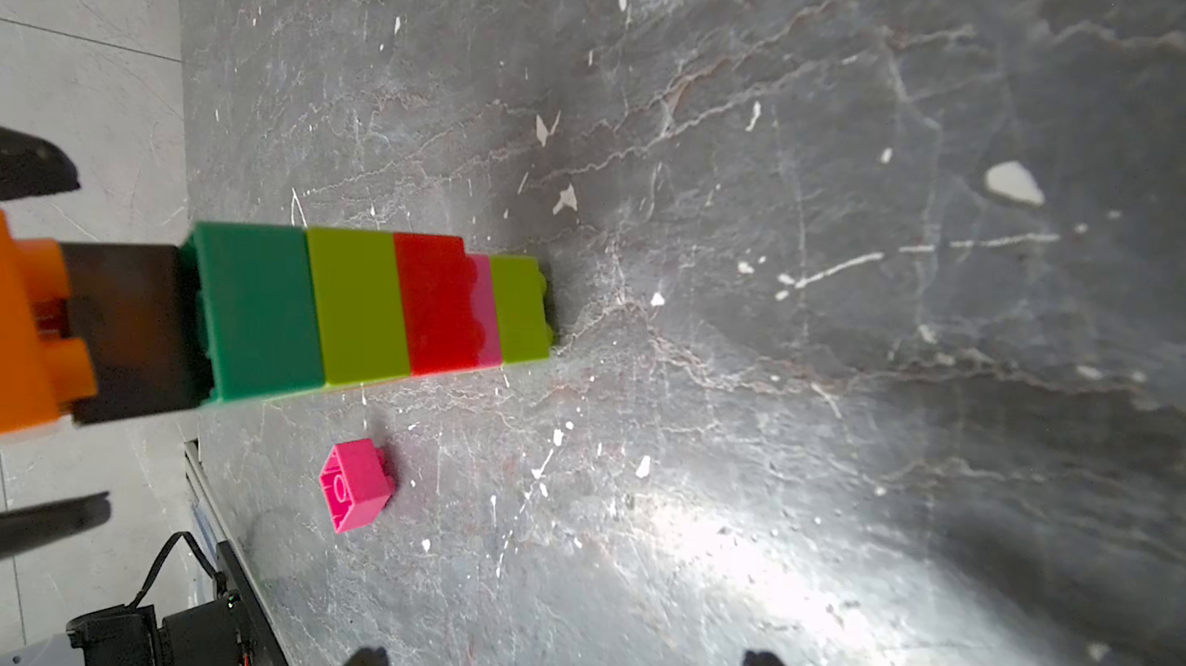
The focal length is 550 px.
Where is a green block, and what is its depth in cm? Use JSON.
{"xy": [351, 255], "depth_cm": 12.1}
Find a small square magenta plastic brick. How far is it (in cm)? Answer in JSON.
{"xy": [357, 487], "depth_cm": 26.4}
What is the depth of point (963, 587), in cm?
10.5
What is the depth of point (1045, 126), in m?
0.091
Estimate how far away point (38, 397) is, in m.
0.085
